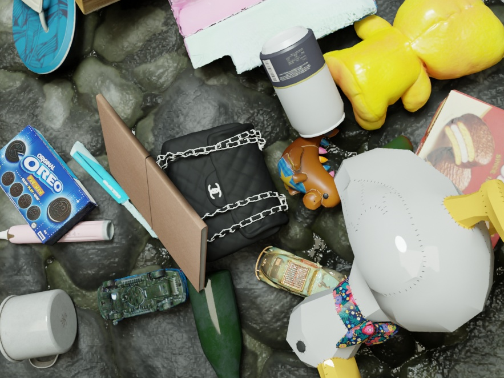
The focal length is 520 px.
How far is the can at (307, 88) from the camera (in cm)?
59.7
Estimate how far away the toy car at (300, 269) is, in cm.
62.2
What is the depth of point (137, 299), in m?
0.64
